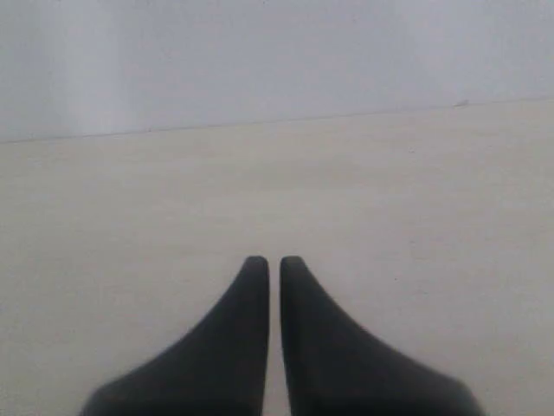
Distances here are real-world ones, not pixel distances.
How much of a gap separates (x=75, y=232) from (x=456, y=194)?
41.4 cm

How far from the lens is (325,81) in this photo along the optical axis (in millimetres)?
630

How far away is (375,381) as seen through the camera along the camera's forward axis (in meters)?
0.055

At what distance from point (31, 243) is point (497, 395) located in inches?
16.78

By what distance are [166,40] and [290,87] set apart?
182 millimetres

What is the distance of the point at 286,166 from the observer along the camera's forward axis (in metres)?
0.548

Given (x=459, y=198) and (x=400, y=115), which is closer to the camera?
(x=459, y=198)

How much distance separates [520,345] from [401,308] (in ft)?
0.279

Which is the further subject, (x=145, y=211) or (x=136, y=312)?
(x=145, y=211)

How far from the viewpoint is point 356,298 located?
0.355m

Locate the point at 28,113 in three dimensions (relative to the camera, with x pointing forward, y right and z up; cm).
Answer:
(60.1, -34.4, 10.4)

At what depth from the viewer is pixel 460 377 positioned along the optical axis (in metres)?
0.293

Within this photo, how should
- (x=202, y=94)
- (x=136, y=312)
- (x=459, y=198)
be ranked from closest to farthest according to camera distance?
(x=136, y=312)
(x=459, y=198)
(x=202, y=94)

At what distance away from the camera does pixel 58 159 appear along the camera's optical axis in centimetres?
58.8

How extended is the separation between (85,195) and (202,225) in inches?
6.41

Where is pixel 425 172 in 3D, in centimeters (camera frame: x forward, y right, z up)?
(52.4, 18.4, 2.0)

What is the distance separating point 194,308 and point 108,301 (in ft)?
0.247

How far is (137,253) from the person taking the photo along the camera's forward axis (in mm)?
414

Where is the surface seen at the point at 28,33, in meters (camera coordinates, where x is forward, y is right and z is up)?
(0.542, -0.310, 0.195)

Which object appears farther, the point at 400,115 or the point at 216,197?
the point at 400,115

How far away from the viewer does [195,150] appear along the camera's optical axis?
1.954 feet

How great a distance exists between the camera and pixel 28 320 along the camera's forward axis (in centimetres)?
34.9

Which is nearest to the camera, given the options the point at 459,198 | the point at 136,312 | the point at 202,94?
the point at 136,312
